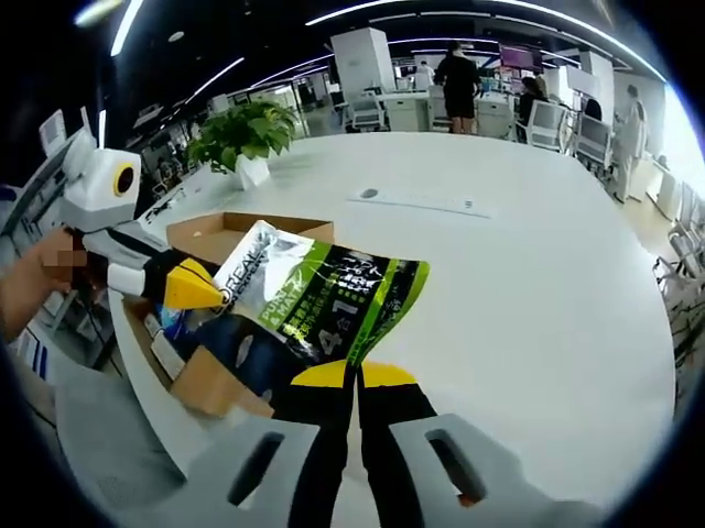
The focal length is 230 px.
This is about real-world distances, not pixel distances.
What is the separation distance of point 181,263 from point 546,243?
47.5 cm

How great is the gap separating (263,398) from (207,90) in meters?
6.989

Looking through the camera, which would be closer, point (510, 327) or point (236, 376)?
point (236, 376)

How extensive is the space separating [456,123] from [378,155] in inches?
84.98

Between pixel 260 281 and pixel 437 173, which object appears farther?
pixel 437 173

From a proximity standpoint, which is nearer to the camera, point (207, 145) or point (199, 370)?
point (199, 370)

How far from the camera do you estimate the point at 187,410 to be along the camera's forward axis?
195 mm

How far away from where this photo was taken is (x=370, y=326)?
0.433ft

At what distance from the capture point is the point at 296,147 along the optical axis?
39.30 inches

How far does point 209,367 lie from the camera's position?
0.170m

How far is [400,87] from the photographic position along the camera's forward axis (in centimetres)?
415.0

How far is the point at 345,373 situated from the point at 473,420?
16.3cm

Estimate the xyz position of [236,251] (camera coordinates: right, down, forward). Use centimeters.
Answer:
(-9.8, -0.7, 17.8)

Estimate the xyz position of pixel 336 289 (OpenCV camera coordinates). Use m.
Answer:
(-0.011, 0.020, 0.152)

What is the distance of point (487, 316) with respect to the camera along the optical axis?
0.231 m

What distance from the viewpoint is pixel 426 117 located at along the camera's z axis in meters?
2.591

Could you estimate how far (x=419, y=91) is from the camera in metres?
3.892
